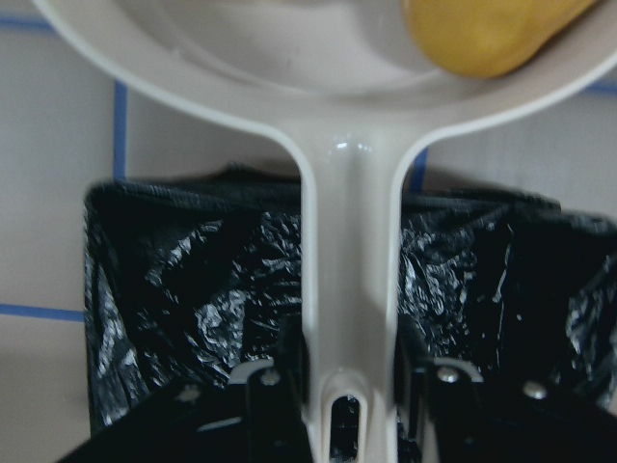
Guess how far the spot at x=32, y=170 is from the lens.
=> approx. 369 millimetres
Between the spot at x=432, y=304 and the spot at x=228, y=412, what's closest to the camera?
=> the spot at x=228, y=412
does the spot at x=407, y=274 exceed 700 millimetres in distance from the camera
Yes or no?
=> no
